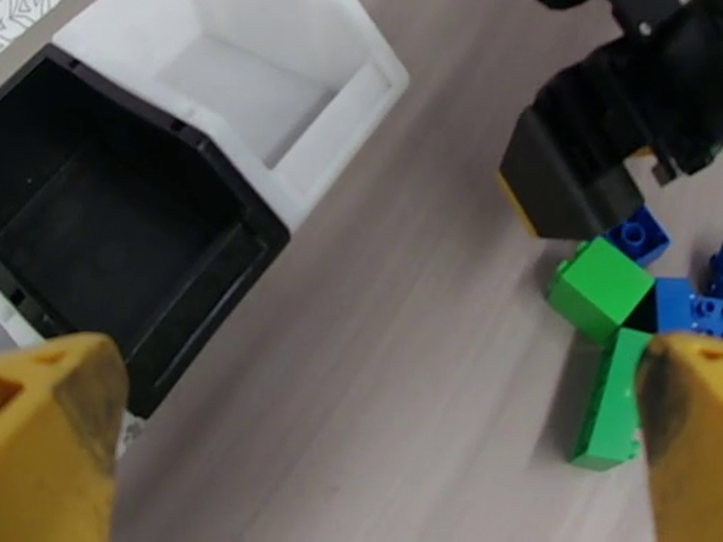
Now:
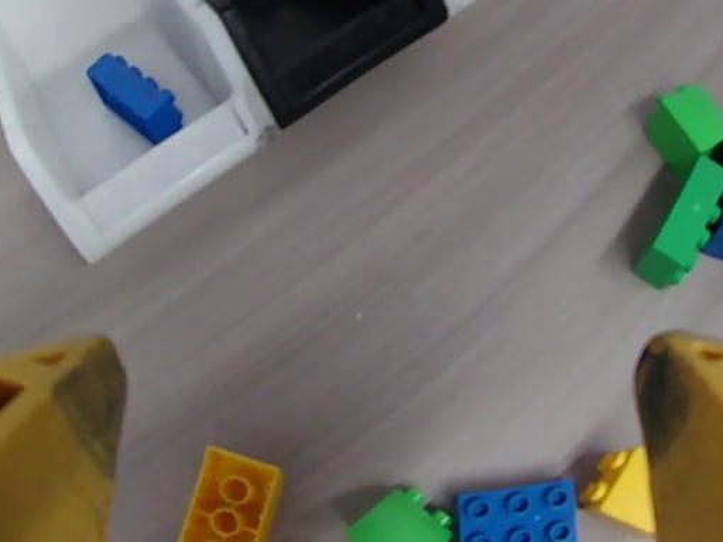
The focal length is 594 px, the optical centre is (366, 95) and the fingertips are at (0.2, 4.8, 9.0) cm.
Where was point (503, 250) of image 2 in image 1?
[423, 484]
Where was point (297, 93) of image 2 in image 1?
[150, 379]
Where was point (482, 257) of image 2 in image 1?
[403, 498]
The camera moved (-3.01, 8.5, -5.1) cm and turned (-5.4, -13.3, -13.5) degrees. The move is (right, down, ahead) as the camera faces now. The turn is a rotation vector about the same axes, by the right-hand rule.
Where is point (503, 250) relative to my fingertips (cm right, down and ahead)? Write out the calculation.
In image 1: (423, 484)
Lens distortion: too large to triangulate
Estimated depth ≈ 27.8 cm
Right of the camera ≈ 6.7 cm
Down from the camera ≈ 7.6 cm
Offset = (right, down, depth) − fingertips = (6.7, 7.6, 27.8) − (0.2, 4.8, 9.0) = (6.5, 2.8, 18.8) cm
Would the fingertips close on that exact spot? no
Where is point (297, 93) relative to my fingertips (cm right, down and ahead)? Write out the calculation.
In image 1: (150, 379)
Lens distortion: too large to triangulate
Estimated depth ≈ 30.2 cm
Right of the camera = (x − centre x) × depth / focal length = (297 − 366) × 30.2 / 594 = -3.5 cm
Down from the camera = (y − centre y) × depth / focal length = (93 − 95) × 30.2 / 594 = -0.1 cm
Offset = (right, down, depth) − fingertips = (-3.5, -0.1, 30.2) − (0.2, 4.8, 9.0) = (-3.7, -4.9, 21.2) cm
Would the fingertips close on that exact spot? no
